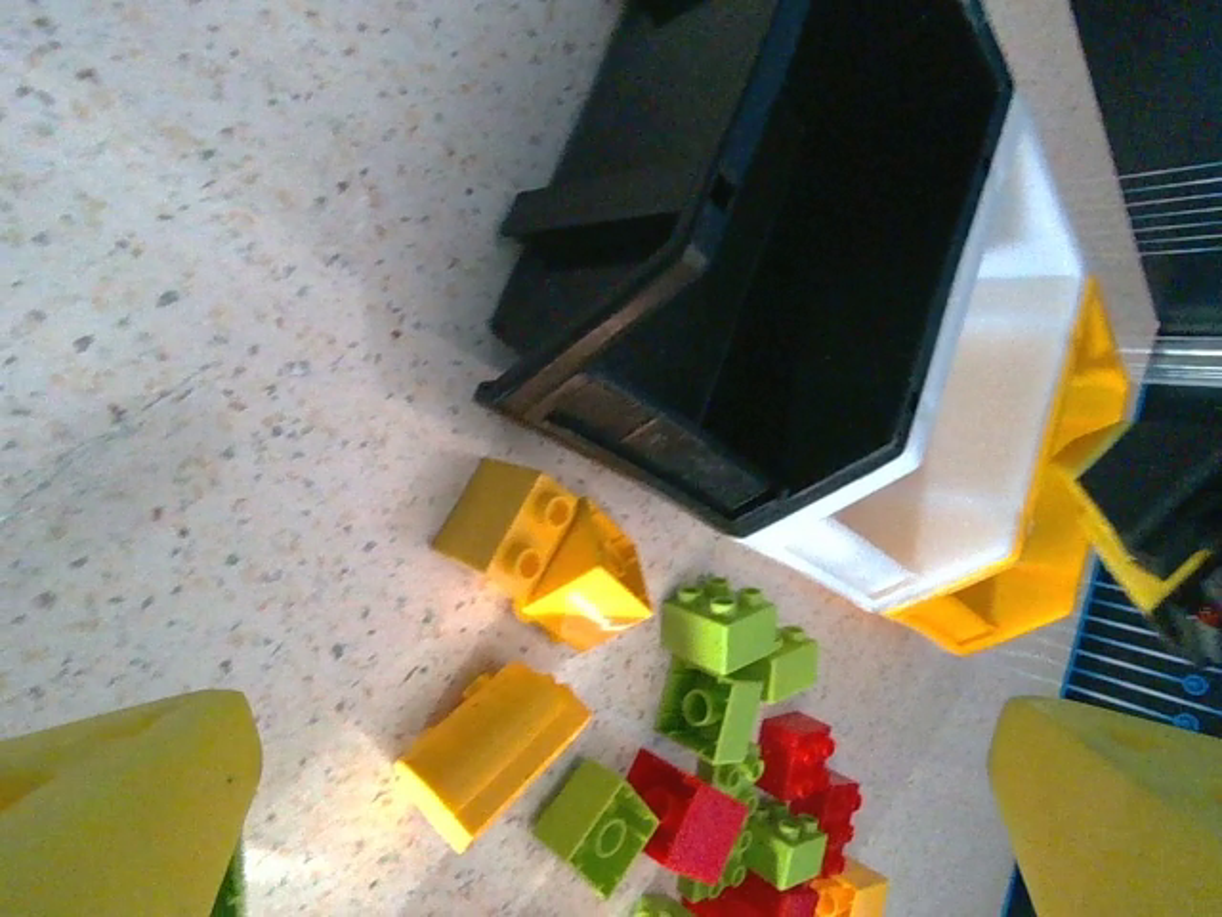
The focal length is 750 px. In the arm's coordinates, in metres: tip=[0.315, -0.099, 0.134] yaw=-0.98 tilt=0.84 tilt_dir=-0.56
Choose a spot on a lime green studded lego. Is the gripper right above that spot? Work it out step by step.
Lime green studded lego: pixel (596, 826)
Spot straight below the gripper: (261, 540)
Error right in the image: about 0.092 m
Error up in the image: about -0.114 m
Image right, in the arm's axes = (cos(yaw), sin(yaw)) = (cos(-0.98), sin(-0.98)) = (0.557, -0.830)
Image up, in the arm's axes = (-sin(yaw), cos(yaw)) = (0.830, 0.557)
Move = error right * image right + error up * image up = 0.092 * (0.557, -0.830) + (-0.114) * (0.830, 0.557) = (-0.043, -0.140) m
Target = tip + move = (0.315, -0.099) + (-0.043, -0.140) = (0.272, -0.239) m
Distance to move = sqrt((-0.043)^2 + (-0.140)^2) = 0.146 m
Lined up (within 0.02 m)? 0.146 >= 0.02, so no
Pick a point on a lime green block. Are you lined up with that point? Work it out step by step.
Lime green block: pixel (787, 673)
Spot straight below the gripper: (261, 540)
Error right in the image: about 0.183 m
Error up in the image: about -0.085 m
Image right, in the arm's axes = (cos(yaw), sin(yaw)) = (cos(-0.98), sin(-0.98)) = (0.557, -0.830)
Image up, in the arm's axes = (-sin(yaw), cos(yaw)) = (0.830, 0.557)
Move = error right * image right + error up * image up = 0.183 * (0.557, -0.830) + (-0.085) * (0.830, 0.557) = (0.031, -0.199) m
Target = tip + move = (0.315, -0.099) + (0.031, -0.199) = (0.346, -0.298) m
Distance to move = sqrt(0.031^2 + (-0.199)^2) = 0.201 m
Lined up (within 0.02 m)? 0.201 >= 0.02, so no
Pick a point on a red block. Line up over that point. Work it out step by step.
Red block: pixel (701, 820)
Spot straight below the gripper: (261, 540)
Error right in the image: about 0.133 m
Error up in the image: about -0.127 m
Image right, in the arm's axes = (cos(yaw), sin(yaw)) = (cos(-0.98), sin(-0.98)) = (0.557, -0.830)
Image up, in the arm's axes = (-sin(yaw), cos(yaw)) = (0.830, 0.557)
Move = error right * image right + error up * image up = 0.133 * (0.557, -0.830) + (-0.127) * (0.830, 0.557) = (-0.031, -0.181) m
Target = tip + move = (0.315, -0.099) + (-0.031, -0.181) = (0.284, -0.280) m
Distance to move = sqrt((-0.031)^2 + (-0.181)^2) = 0.184 m
Lined up already (within 0.02 m)? 0.184 >= 0.02, so no
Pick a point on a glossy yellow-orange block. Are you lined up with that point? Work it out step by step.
Glossy yellow-orange block: pixel (520, 717)
Spot straight below the gripper: (261, 540)
Error right in the image: about 0.056 m
Error up in the image: about -0.058 m
Image right, in the arm's axes = (cos(yaw), sin(yaw)) = (cos(-0.98), sin(-0.98)) = (0.557, -0.830)
Image up, in the arm's axes = (-sin(yaw), cos(yaw)) = (0.830, 0.557)
Move = error right * image right + error up * image up = 0.056 * (0.557, -0.830) + (-0.058) * (0.830, 0.557) = (-0.017, -0.079) m
Target = tip + move = (0.315, -0.099) + (-0.017, -0.079) = (0.298, -0.178) m
Distance to move = sqrt((-0.017)^2 + (-0.079)^2) = 0.081 m
Lined up (within 0.02 m)? 0.081 >= 0.02, so no
